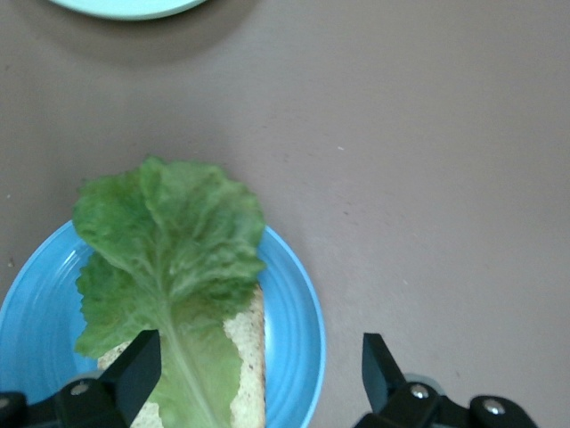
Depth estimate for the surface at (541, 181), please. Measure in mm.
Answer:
267 mm
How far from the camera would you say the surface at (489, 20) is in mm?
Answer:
272 mm
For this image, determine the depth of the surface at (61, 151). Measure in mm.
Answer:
235 mm
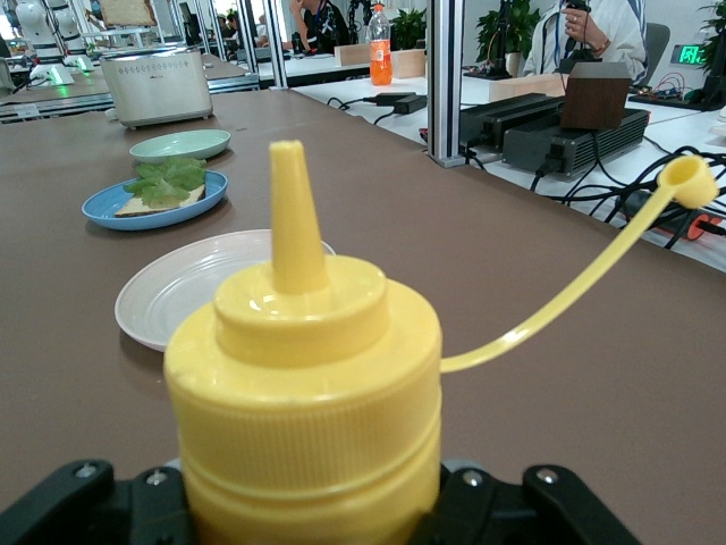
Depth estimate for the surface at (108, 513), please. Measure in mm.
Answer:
98 mm
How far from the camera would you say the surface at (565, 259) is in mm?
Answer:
433 mm
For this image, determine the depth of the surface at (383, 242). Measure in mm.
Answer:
494 mm
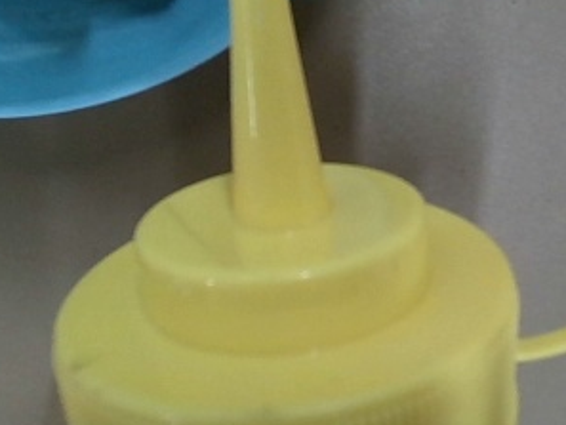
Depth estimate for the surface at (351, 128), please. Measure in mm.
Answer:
203 mm
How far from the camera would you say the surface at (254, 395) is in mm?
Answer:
75 mm
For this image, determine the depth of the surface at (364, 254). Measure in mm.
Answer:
87 mm
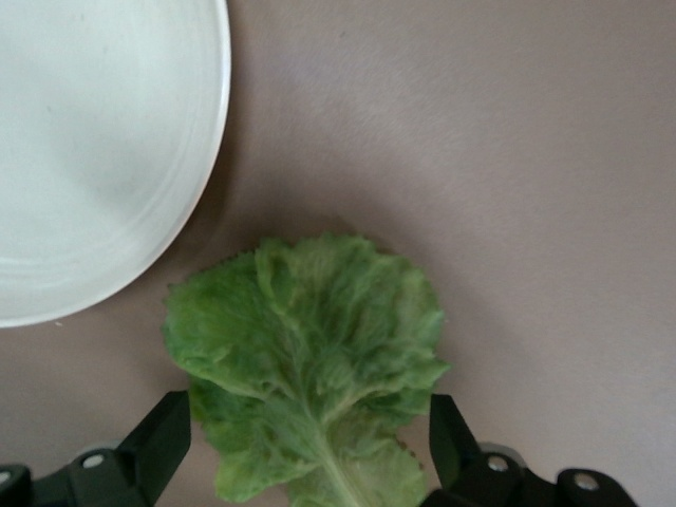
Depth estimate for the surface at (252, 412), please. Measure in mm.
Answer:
183 mm
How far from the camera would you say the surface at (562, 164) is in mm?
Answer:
165 mm
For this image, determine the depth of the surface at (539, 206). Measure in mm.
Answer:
169 mm
